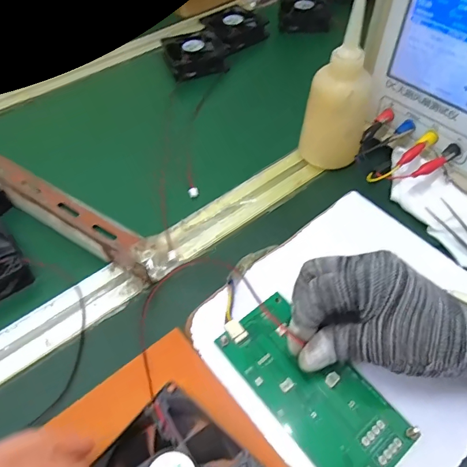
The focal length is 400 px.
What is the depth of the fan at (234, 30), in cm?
60.7
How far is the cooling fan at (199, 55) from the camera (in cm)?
56.9
